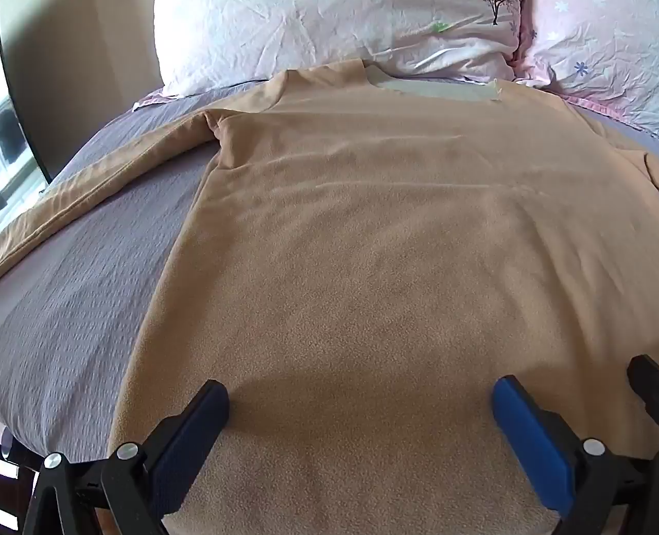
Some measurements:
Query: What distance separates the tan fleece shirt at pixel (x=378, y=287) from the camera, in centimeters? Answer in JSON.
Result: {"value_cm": 14.0}
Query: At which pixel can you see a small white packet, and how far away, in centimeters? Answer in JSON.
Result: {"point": null, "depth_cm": null}
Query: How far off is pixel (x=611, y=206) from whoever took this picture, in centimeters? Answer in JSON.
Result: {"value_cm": 17.1}
